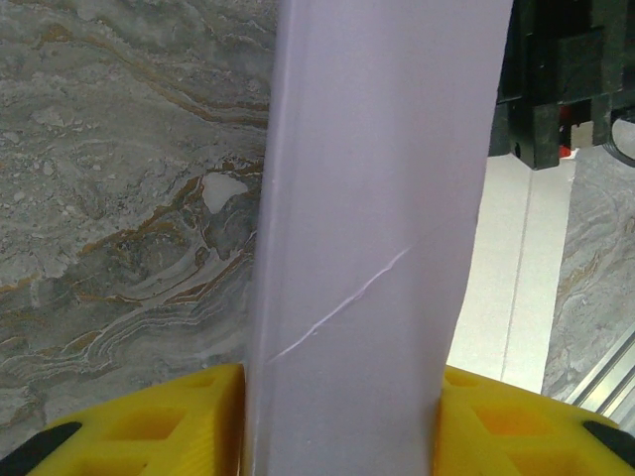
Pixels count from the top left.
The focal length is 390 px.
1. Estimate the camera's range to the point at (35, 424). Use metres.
0.173 metres.
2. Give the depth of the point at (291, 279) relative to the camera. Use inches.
2.5 inches.
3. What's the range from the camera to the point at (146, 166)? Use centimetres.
17.7 centimetres.
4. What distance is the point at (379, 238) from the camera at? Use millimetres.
66 millimetres.
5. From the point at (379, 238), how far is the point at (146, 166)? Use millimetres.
147 millimetres.
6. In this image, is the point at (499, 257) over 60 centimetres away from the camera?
No.
